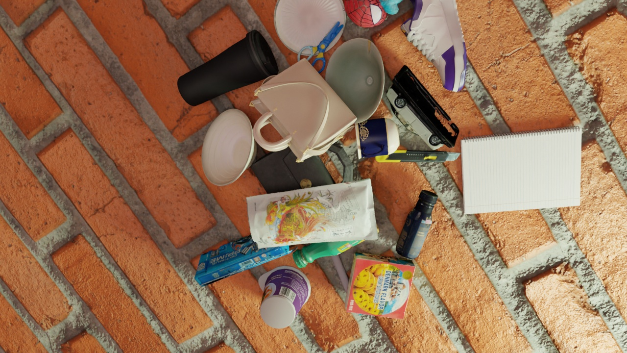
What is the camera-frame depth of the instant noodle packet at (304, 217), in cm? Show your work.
Edges: (249, 225), (374, 208)
Actual size parallel to the image plane ≈ 27.0 cm
Size in pixels = sqrt((374 - 249)^2 + (225 - 208)^2) = 126 px
Focal length ≈ 450 px
Distance = focal length * actual size / size in pixels = 450 * 27.0 / 126 = 96.4 cm
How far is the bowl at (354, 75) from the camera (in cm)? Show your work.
Edges: (355, 38), (356, 122)
Actual size parallel to the image plane ≈ 18.0 cm
Size in pixels = sqrt((356 - 355)^2 + (122 - 38)^2) = 84 px
Distance = focal length * actual size / size in pixels = 450 * 18.0 / 84 = 96.4 cm
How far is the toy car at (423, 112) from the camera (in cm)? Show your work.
Edges: (395, 75), (454, 146)
Actual size parallel to the image plane ≈ 19.8 cm
Size in pixels = sqrt((454 - 395)^2 + (146 - 75)^2) = 92 px
Distance = focal length * actual size / size in pixels = 450 * 19.8 / 92 = 96.8 cm
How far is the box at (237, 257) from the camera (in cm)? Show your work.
Edges: (195, 280), (288, 245)
Actual size parallel to the image plane ≈ 24.2 cm
Size in pixels = sqrt((288 - 195)^2 + (280 - 245)^2) = 99 px
Distance = focal length * actual size / size in pixels = 450 * 24.2 / 99 = 110.0 cm
